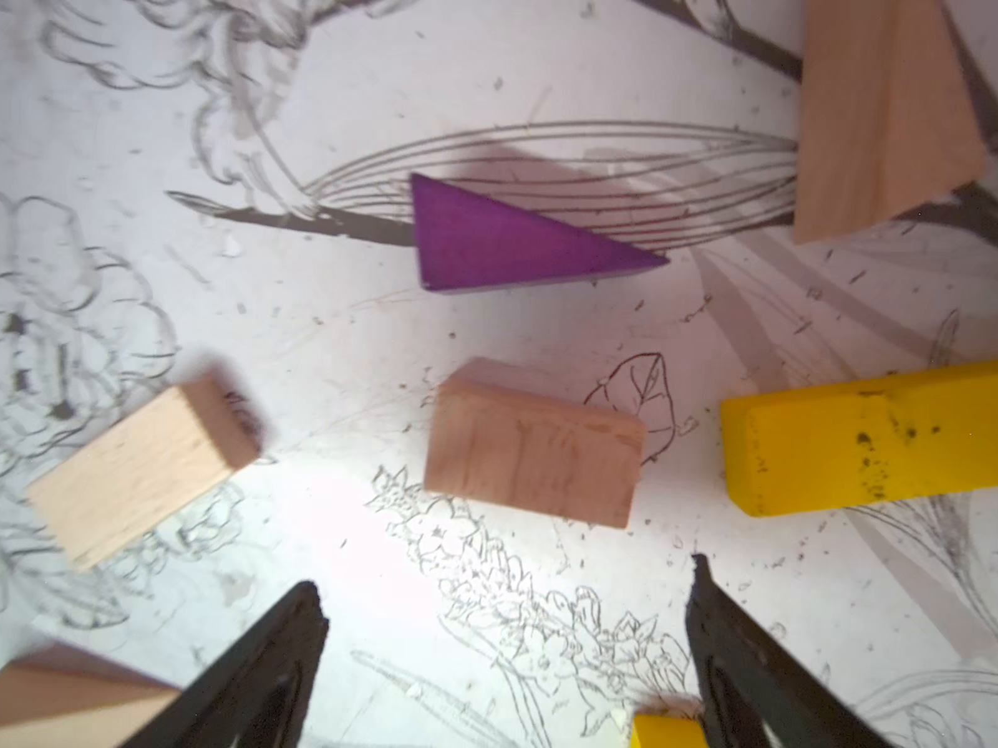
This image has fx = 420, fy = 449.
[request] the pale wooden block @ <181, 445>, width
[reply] About 1.1 inches across.
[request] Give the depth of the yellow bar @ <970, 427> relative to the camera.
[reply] That's 4.5 inches.
